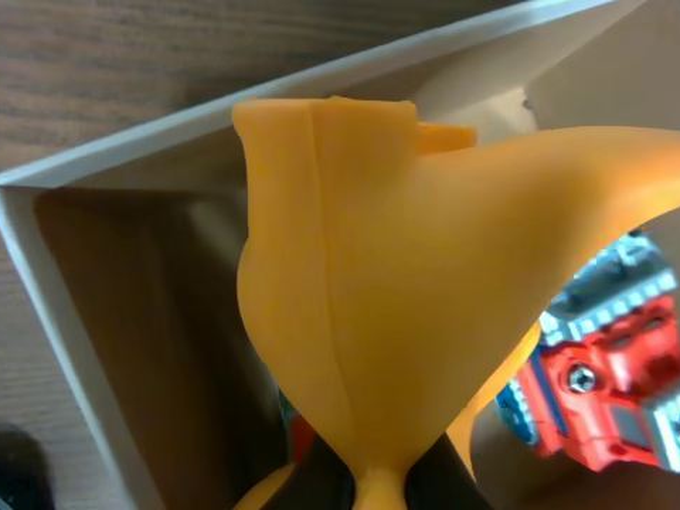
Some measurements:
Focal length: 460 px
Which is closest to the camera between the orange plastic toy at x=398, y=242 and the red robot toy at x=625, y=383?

the orange plastic toy

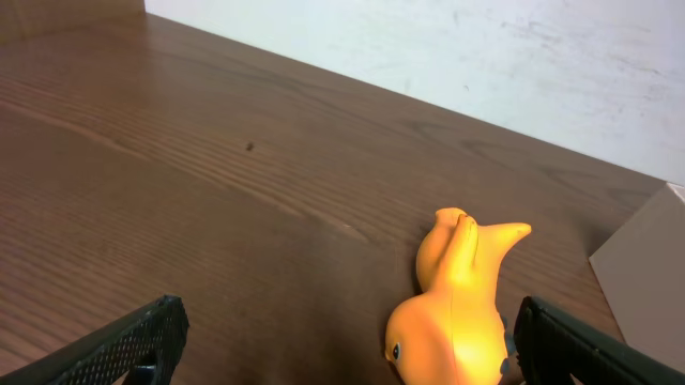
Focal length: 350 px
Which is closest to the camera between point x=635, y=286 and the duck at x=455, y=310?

the duck at x=455, y=310

